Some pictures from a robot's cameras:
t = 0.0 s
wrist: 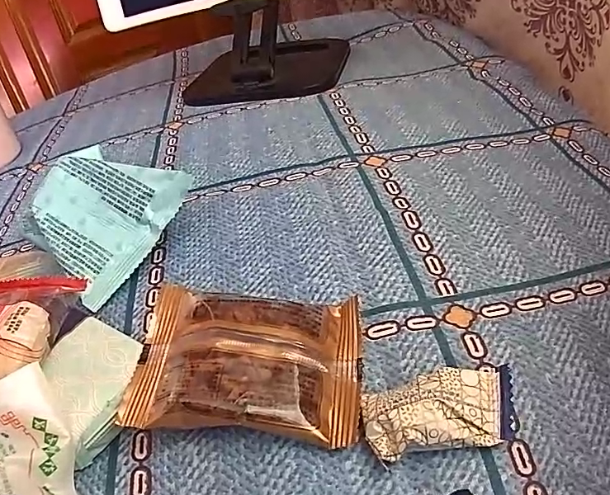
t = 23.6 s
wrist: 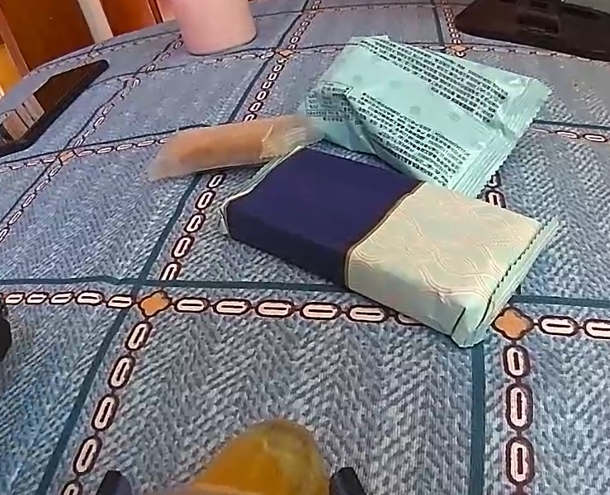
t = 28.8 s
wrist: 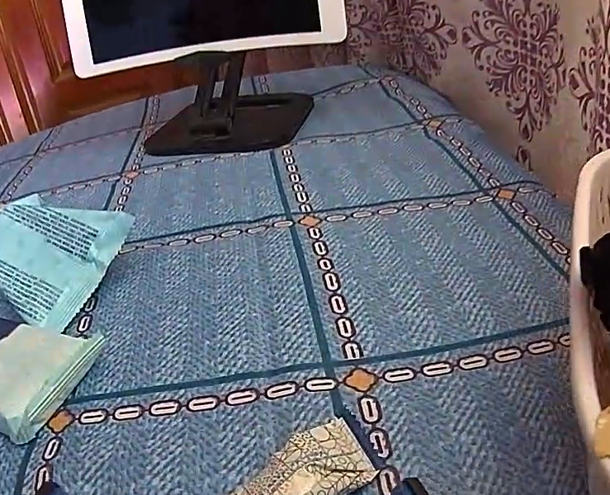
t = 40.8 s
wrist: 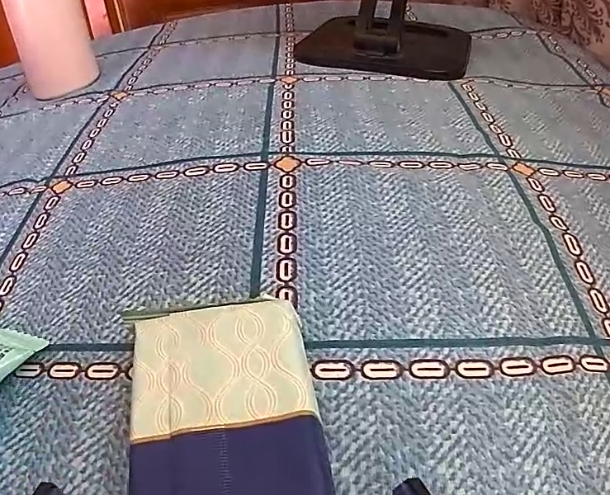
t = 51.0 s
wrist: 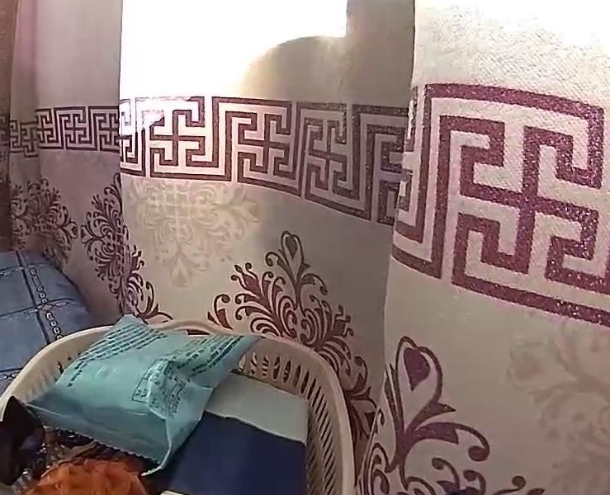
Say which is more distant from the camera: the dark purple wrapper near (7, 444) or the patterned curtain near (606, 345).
dark purple wrapper
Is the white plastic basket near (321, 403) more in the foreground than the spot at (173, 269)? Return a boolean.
True
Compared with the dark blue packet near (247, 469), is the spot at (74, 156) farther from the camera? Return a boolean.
True
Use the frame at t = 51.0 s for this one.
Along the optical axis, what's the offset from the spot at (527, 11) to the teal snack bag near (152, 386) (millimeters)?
77
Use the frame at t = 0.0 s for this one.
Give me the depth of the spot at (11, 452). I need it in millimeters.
141
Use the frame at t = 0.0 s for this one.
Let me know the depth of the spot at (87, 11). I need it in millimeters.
885
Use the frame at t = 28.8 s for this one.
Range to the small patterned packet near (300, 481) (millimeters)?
141
